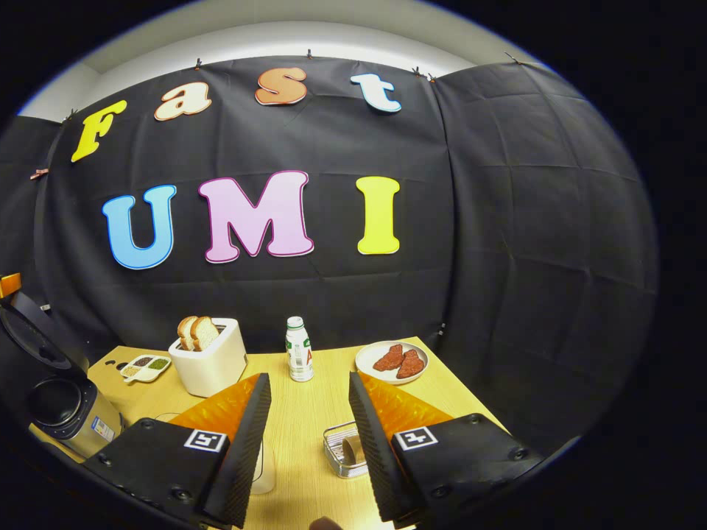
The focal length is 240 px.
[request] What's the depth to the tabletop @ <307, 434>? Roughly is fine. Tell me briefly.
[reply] The tabletop @ <307, 434> has a depth from the camera of 35 cm.
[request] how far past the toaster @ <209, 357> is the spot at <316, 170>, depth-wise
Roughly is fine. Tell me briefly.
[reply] Depth-wise, the spot at <316, 170> exceeds the toaster @ <209, 357> by 33 cm.
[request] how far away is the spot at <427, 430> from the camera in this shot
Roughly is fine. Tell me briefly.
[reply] Relative to the camera, the spot at <427, 430> sits at a depth of 7 cm.
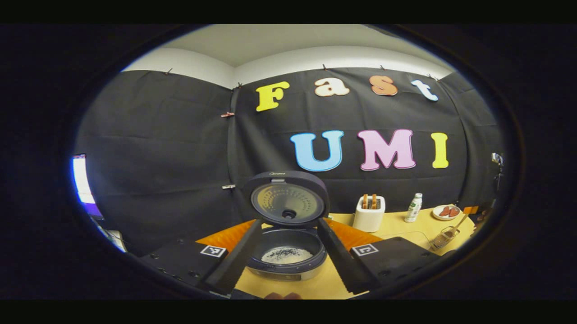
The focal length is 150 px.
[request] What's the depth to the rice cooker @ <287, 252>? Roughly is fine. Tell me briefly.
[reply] The rice cooker @ <287, 252> has a depth from the camera of 40 cm.
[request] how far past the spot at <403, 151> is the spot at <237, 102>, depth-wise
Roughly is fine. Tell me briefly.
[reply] Depth-wise, the spot at <237, 102> exceeds the spot at <403, 151> by 45 cm.
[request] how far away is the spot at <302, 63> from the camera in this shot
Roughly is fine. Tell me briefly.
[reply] Relative to the camera, the spot at <302, 63> sits at a depth of 89 cm.
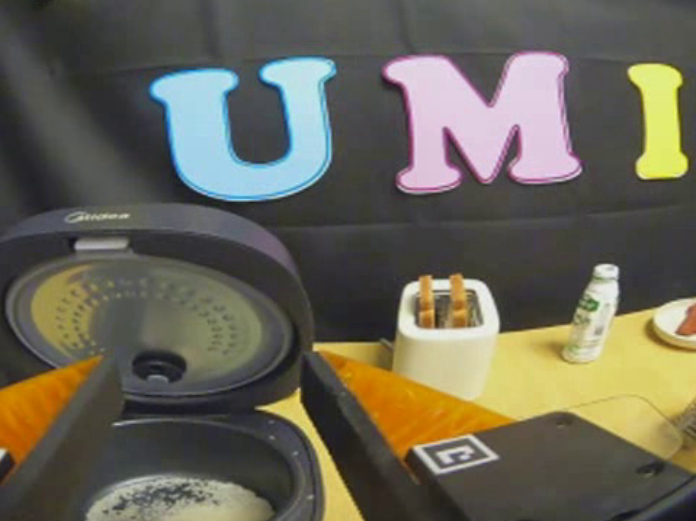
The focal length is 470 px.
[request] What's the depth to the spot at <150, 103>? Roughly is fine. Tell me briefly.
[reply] The spot at <150, 103> has a depth from the camera of 72 cm.
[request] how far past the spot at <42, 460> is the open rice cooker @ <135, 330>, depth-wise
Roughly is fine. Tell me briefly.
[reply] Depth-wise, the open rice cooker @ <135, 330> exceeds the spot at <42, 460> by 24 cm.
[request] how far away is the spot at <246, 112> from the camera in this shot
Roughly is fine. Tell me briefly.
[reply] Relative to the camera, the spot at <246, 112> sits at a depth of 73 cm.
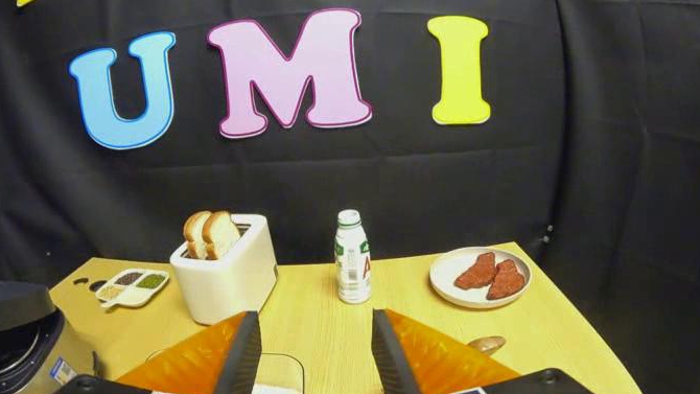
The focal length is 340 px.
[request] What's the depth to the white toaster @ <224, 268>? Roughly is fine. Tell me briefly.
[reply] The white toaster @ <224, 268> has a depth from the camera of 49 cm.
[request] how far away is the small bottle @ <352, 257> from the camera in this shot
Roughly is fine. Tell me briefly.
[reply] Relative to the camera, the small bottle @ <352, 257> sits at a depth of 57 cm.
